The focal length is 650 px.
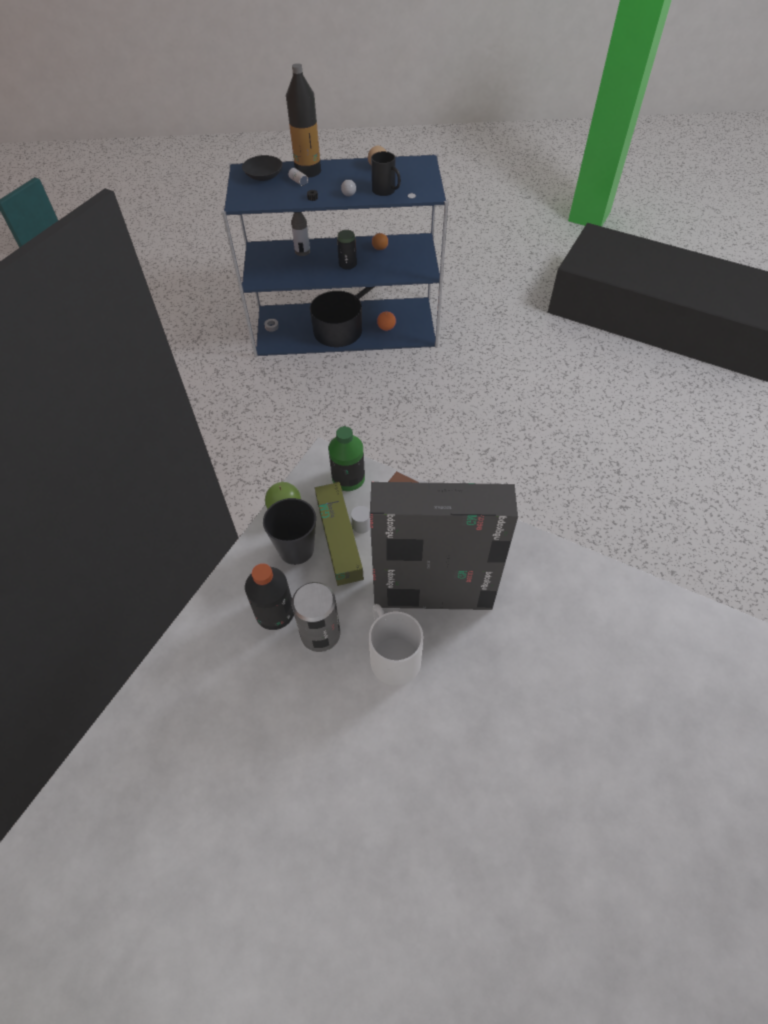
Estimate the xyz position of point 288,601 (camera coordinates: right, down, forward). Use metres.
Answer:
(-0.153, 0.143, 1.046)

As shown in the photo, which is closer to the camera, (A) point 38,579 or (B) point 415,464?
(A) point 38,579

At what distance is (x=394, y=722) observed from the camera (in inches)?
39.11

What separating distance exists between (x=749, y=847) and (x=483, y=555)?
1.747 ft

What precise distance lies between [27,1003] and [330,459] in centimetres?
86.9

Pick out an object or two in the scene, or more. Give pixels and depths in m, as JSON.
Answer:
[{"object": "can", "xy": [316, 616], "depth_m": 0.962}, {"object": "bottle", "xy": [347, 459], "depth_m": 1.168}]

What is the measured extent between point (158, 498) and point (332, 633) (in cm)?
71.4

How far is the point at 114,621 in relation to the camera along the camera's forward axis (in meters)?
1.57

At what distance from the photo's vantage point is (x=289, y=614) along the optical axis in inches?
42.21

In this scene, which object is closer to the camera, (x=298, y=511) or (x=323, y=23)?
(x=298, y=511)

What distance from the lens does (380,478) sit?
126.1cm

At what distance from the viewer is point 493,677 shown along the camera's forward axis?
1.03 meters

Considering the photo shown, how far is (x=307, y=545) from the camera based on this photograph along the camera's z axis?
1107 mm

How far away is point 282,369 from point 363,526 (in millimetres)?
1480

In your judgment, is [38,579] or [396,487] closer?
[396,487]

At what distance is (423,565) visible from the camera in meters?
0.98

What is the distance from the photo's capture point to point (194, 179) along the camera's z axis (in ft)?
10.77

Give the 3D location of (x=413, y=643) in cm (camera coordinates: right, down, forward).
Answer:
(4.7, 21.1, 105.1)
